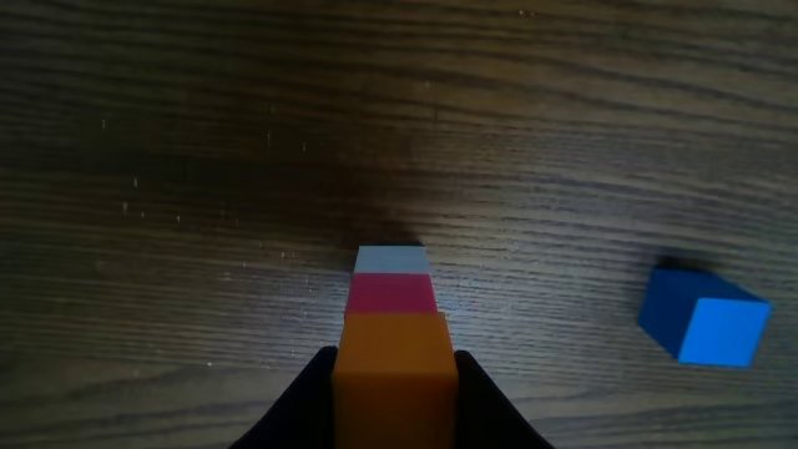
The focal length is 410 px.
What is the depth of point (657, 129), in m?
0.14
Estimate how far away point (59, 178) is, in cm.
15.0
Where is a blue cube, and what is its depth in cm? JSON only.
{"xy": [705, 318], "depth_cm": 13.8}
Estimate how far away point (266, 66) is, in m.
0.14
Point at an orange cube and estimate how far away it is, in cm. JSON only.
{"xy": [394, 373], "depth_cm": 8.0}
